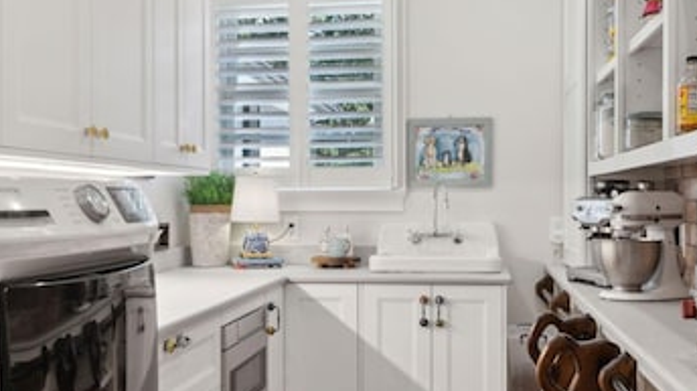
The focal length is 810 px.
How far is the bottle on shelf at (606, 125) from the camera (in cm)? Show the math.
Endpoints: (605, 93), (604, 157)
Real size ≈ 22.9 cm
Apparent size = √((605 − 604)² + (157 − 93)²) = 64 px
Depth = focal length × real size ÷ apparent size = 810 × 22.9 ÷ 64 = 289.8 cm
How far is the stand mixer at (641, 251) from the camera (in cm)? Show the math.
Endpoints: (641, 188), (641, 300)
Real size ≈ 33.9 cm
Apparent size = 300 − 188 = 112 px
Depth = focal length × real size ÷ apparent size = 810 × 33.9 ÷ 112 = 245.2 cm
